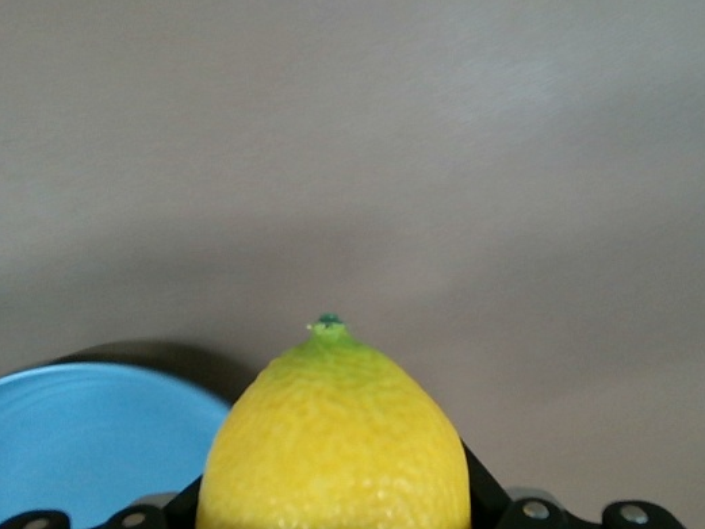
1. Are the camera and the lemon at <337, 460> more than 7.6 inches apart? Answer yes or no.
no
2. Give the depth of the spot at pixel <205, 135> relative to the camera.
9.6 inches
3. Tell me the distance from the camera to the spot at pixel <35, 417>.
9.9 inches
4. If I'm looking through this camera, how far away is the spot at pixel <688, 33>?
9.5 inches
